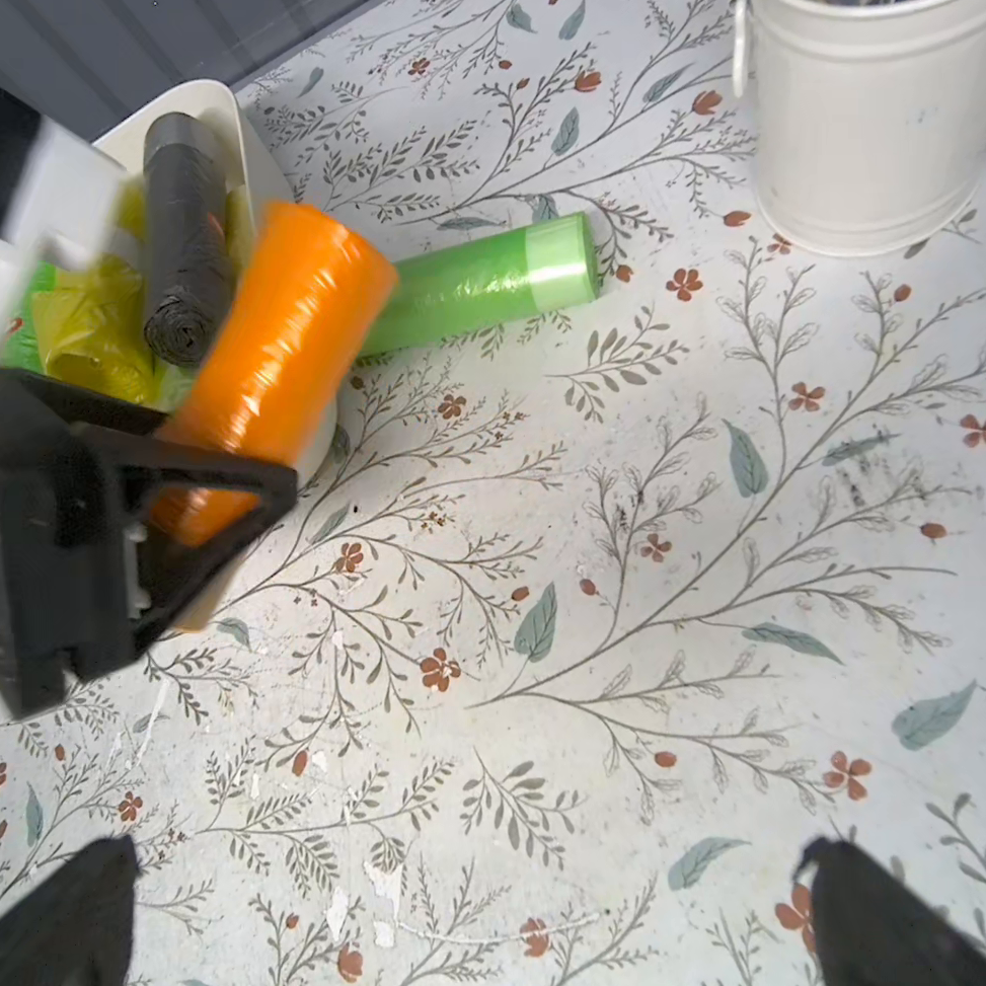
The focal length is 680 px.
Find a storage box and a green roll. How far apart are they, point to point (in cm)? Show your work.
Storage box: at (260, 159), depth: about 39.4 cm
Green roll: at (483, 279), depth: about 33.4 cm
Gap across the image: about 15.2 cm
Depth gap = 39.4 - 33.4 = 6.0 cm
Total distance = sqrt(gap across the image^2 + depth gap^2) = sqrt(15.2^2 + 6.0^2) = 16.3 cm
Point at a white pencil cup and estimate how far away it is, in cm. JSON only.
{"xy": [870, 105], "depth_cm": 23.8}
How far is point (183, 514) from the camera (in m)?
0.22
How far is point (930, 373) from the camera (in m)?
0.28
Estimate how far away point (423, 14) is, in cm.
47.9
